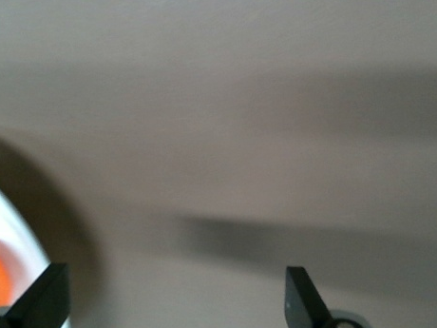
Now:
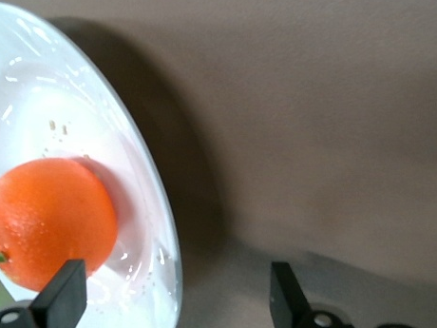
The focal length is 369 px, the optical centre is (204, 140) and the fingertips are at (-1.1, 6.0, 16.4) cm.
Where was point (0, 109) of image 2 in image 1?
out of view
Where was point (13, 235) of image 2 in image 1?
out of view
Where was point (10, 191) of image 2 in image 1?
out of view
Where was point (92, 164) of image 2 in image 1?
out of view
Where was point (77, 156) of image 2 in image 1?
out of view
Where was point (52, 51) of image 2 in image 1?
out of view
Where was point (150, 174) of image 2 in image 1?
[32, 244]
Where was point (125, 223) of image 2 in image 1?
[17, 282]
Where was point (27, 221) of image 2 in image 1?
out of view
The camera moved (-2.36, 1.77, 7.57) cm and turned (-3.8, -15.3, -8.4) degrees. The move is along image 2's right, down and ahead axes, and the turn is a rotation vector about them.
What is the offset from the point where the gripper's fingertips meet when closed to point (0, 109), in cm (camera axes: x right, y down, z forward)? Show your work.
Same point in image 1: out of view, so can't triangulate
Depth by eye ~ 23.4 cm
Right of the camera ~ -13.1 cm
Down from the camera ~ -2.0 cm
Offset = (right, down, depth) - fingertips = (-13.1, -2.0, 23.4) - (-1.1, 6.0, 16.4) = (-12.0, -8.0, 7.0) cm
Is that point where the fingertips would close? no
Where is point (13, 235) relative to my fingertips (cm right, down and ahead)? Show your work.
Same point in image 1: out of view, so can't triangulate
Depth by eye ~ 17.1 cm
Right of the camera = (x - centre x) * depth / focal length = (13 - 204) * 17.1 / 369 = -8.9 cm
Down from the camera = (y - centre y) * depth / focal length = (235 - 140) * 17.1 / 369 = 4.4 cm
Offset = (right, down, depth) - fingertips = (-8.9, 4.4, 17.1) - (-1.1, 6.0, 16.4) = (-7.8, -1.6, 0.7) cm
Is that point where the fingertips would close? no
